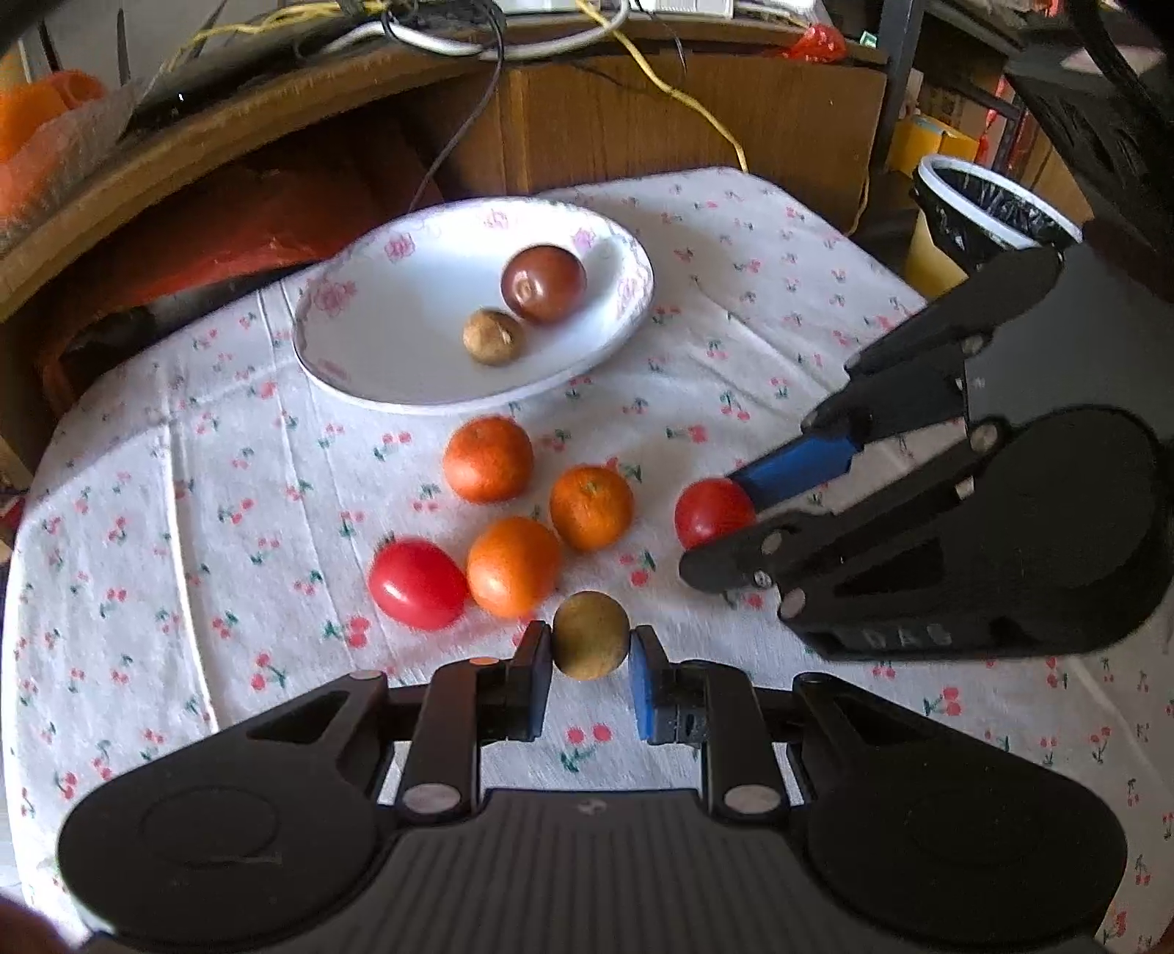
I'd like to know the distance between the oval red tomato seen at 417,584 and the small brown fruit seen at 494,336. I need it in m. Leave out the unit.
0.122
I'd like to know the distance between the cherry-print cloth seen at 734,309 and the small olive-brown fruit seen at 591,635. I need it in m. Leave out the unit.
0.214
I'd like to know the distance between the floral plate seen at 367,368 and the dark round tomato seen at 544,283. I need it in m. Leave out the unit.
0.093
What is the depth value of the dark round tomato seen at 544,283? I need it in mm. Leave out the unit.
238
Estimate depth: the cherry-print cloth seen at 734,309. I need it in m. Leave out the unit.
0.280
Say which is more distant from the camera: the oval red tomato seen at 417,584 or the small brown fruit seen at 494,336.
small brown fruit
